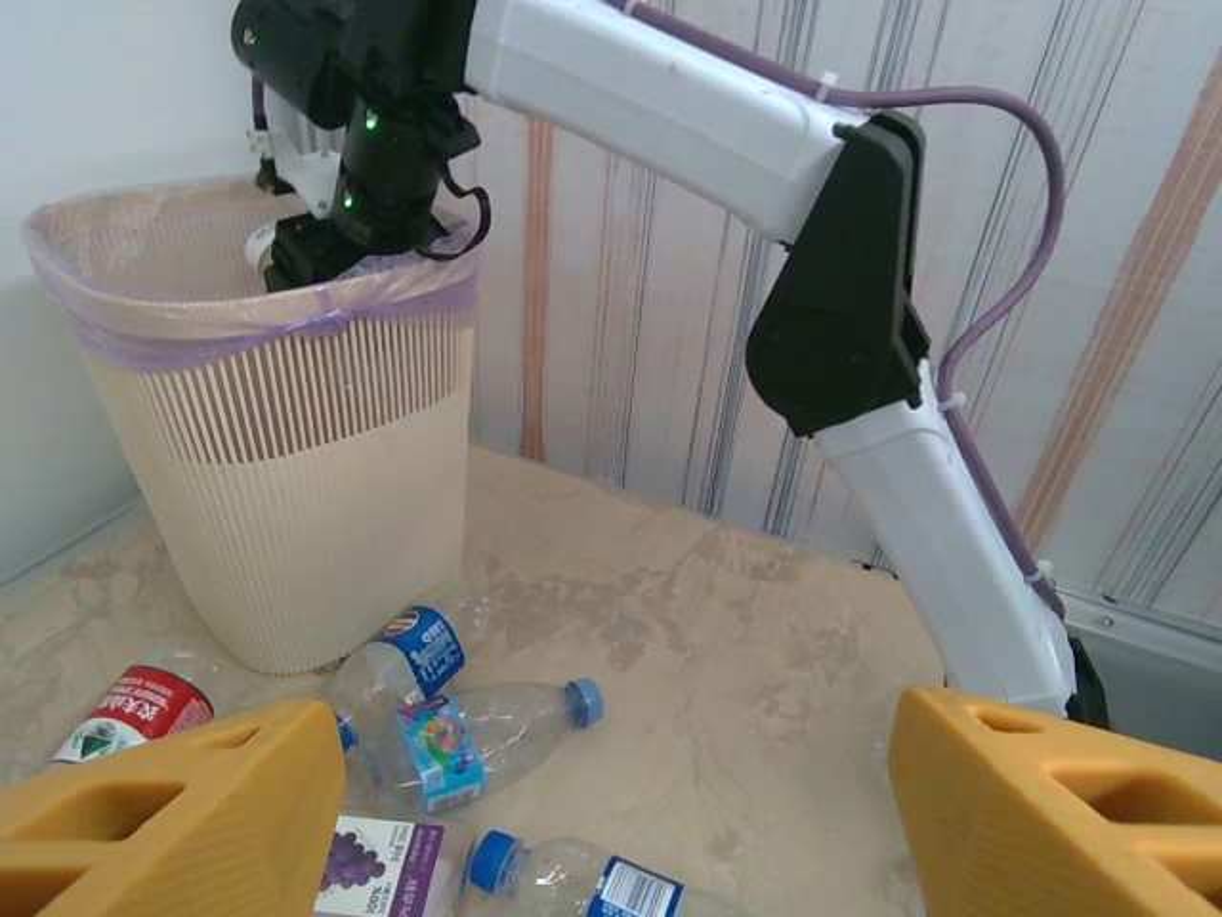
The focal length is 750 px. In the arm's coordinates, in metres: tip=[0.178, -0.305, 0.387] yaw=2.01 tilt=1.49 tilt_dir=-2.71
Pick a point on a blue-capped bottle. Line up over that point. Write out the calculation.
Blue-capped bottle: pixel (562, 877)
Where the gripper would land: below the picture
Gap right in the picture ≈ -0.002 m
Gap up in the picture ≈ 0.161 m
Picture right, in the arm's axes = (cos(yaw), sin(yaw)) = (cos(2.01), sin(2.01)) = (-0.425, 0.905)
Picture up, in the arm's axes = (-sin(yaw), cos(yaw)) = (-0.905, -0.425)
Move = gap right · picture right + gap up · picture up = -0.002 · (-0.425, 0.905) + 0.161 · (-0.905, -0.425) = (-0.145, -0.070) m
Goal = tip + move = (0.178, -0.305) + (-0.145, -0.070) = (0.033, -0.375) m
Length of the move = √((-0.145)² + (-0.070)²) = 0.161 m
Lined up already (within 0.02 m)? 0.161 ≥ 0.02, so no
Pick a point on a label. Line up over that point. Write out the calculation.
Label: pixel (434, 734)
Where the gripper would land: below the picture
Gap right in the picture ≈ -0.086 m
Gap up in the picture ≈ 0.240 m
Picture right, in the arm's axes = (cos(yaw), sin(yaw)) = (cos(2.01), sin(2.01)) = (-0.425, 0.905)
Picture up, in the arm's axes = (-sin(yaw), cos(yaw)) = (-0.905, -0.425)
Move = gap right · picture right + gap up · picture up = -0.086 · (-0.425, 0.905) + 0.240 · (-0.905, -0.425) = (-0.181, -0.180) m
Goal = tip + move = (0.178, -0.305) + (-0.181, -0.180) = (-0.003, -0.485) m
Length of the move = √((-0.181)² + (-0.180)²) = 0.255 m
Lined up already (within 0.02 m)? 0.255 ≥ 0.02, so no
